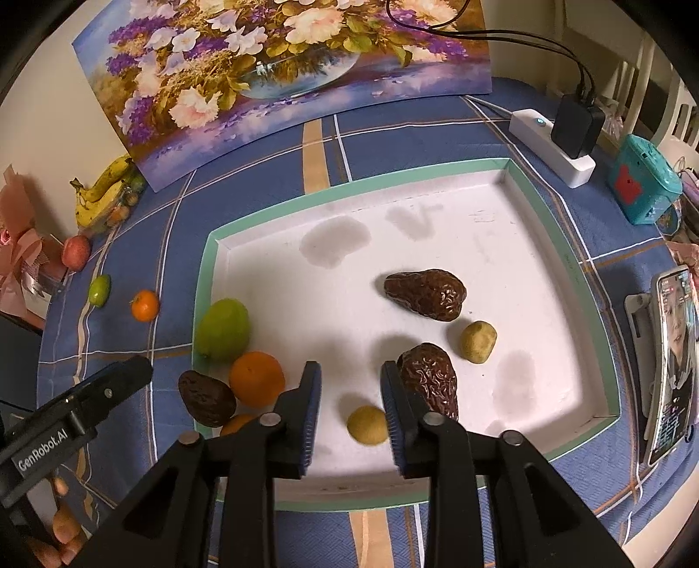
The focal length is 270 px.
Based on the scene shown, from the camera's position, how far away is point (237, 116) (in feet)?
0.958

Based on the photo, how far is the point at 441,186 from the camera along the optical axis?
0.699 feet

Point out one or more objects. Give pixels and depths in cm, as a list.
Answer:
- tray [437, 219]: 20.8 cm

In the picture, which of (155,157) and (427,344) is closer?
(427,344)

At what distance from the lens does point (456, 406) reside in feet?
0.452

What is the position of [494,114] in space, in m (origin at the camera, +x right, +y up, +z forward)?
(0.199, 0.252, 0.258)

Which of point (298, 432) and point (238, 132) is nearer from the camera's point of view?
point (298, 432)

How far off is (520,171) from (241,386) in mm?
275

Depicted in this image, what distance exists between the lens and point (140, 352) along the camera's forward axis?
0.754 feet

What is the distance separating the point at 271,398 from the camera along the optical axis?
163 millimetres

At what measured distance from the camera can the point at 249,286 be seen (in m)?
0.223

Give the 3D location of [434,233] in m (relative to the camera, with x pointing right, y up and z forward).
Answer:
(0.069, 0.054, 0.204)

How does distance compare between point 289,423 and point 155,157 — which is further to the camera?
point 155,157

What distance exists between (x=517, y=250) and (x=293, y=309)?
0.187 meters

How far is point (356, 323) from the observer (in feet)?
0.623

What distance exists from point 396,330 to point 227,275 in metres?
0.162

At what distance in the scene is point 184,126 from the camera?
11.15 inches

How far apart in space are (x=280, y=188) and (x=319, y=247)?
0.095 meters
